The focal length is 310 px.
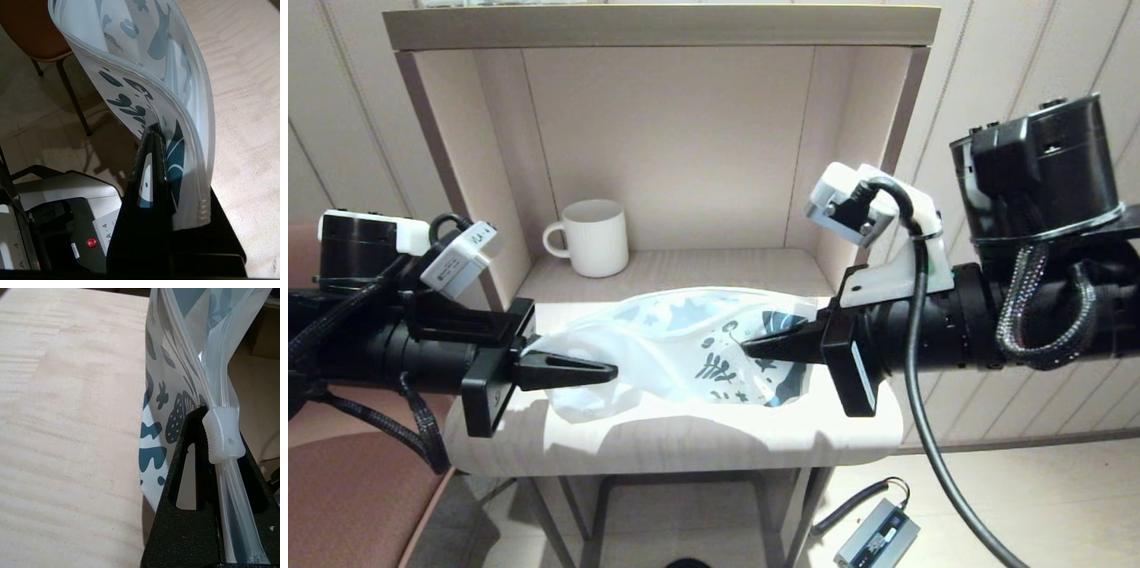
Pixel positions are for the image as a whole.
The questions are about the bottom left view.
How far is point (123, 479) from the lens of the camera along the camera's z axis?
0.216 m

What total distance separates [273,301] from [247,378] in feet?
1.198

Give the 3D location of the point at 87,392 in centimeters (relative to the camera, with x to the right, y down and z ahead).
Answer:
(-4.4, -2.9, 26.9)

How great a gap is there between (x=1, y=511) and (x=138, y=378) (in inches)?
5.98

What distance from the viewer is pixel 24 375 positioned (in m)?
0.281

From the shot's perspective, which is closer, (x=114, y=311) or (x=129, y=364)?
(x=129, y=364)

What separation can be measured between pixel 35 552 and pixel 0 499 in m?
0.044

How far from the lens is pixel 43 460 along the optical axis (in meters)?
0.225

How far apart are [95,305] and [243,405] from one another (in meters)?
1.081

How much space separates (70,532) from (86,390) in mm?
123

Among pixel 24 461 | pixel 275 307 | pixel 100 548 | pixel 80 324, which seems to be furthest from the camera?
pixel 275 307

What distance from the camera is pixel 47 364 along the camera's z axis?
11.44 inches

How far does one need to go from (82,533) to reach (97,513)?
0.015 metres

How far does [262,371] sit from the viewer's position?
1460mm

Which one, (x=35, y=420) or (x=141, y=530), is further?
(x=35, y=420)

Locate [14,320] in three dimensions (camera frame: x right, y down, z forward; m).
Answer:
(-0.128, -0.111, 0.335)

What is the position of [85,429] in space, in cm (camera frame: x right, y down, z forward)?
(-4.1, 0.1, 24.4)

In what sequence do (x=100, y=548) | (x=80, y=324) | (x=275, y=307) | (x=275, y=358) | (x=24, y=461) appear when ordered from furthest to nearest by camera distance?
(x=275, y=358), (x=275, y=307), (x=80, y=324), (x=24, y=461), (x=100, y=548)

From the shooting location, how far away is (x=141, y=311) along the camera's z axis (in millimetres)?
356

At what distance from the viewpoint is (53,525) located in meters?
0.195

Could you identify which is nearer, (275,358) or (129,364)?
(129,364)

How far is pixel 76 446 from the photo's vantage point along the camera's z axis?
23.3 cm

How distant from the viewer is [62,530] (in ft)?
0.633
